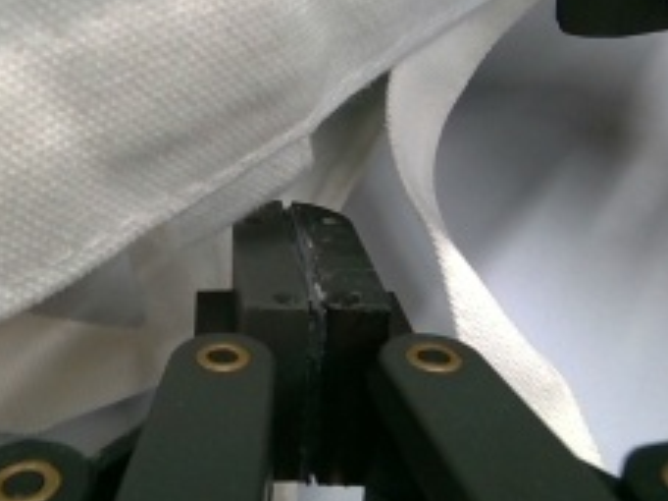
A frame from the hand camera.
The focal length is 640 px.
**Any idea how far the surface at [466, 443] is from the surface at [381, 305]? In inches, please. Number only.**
1.0

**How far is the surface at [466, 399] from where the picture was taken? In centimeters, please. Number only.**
7.0

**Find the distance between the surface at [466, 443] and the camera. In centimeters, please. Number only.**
6.4

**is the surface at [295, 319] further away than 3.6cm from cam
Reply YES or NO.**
YES

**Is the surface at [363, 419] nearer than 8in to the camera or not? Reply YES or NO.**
YES

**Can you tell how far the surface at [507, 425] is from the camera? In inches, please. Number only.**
2.6

